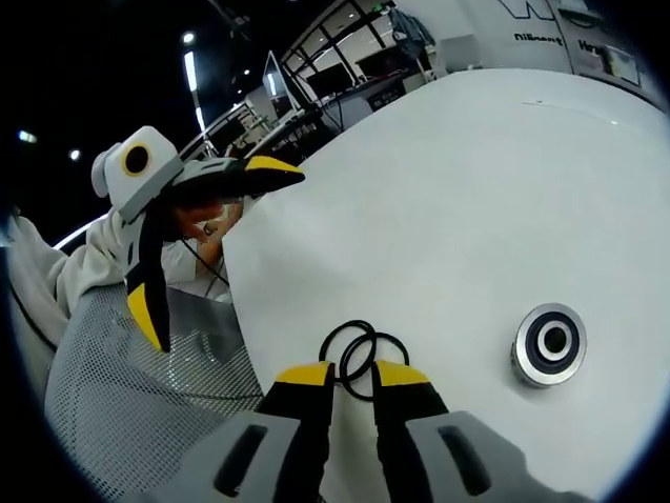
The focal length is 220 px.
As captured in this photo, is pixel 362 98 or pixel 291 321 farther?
pixel 362 98

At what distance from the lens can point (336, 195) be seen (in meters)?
0.301

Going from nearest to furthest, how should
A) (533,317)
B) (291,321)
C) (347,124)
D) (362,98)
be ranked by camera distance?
(533,317), (291,321), (362,98), (347,124)

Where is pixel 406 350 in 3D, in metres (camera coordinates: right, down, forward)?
(0.041, 0.058, 0.115)

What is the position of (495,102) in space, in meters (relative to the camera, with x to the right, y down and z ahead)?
(0.306, -0.295, 0.272)

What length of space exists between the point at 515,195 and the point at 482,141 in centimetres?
12.2

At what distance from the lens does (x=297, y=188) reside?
415mm

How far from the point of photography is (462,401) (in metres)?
0.080

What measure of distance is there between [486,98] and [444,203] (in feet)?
1.240

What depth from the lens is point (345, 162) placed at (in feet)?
1.228

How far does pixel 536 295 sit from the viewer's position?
88mm

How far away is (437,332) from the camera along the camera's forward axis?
11.4cm

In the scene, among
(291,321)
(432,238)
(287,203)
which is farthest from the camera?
(287,203)

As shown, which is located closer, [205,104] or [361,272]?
[361,272]

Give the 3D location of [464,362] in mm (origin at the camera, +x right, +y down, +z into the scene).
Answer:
(68, 59, 93)

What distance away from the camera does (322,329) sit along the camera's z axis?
162 mm

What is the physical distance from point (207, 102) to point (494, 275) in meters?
5.285

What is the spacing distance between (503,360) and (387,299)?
88mm

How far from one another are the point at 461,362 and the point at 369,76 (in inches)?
132.12

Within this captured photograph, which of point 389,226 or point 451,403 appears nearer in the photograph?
point 451,403

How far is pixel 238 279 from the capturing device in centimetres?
29.7

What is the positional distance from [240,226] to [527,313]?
1.645 ft

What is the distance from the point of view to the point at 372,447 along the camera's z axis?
85 mm
